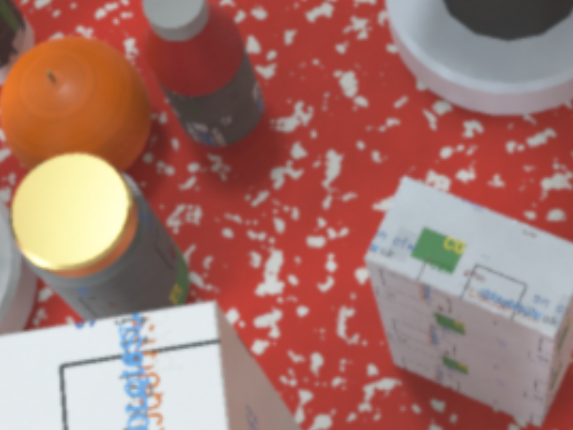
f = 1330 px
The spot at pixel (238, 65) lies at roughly 69.3 cm from the camera.
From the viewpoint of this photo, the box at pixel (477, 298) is 53.3 cm away.
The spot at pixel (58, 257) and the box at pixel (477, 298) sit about 20.6 cm from each other.
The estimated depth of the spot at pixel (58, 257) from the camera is 62.6 cm.
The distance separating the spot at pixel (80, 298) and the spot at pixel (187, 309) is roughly 26.2 cm.
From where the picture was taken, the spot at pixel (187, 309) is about 40.7 cm away.
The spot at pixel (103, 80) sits 71.4 cm from the camera.
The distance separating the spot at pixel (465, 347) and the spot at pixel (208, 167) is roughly 22.2 cm.
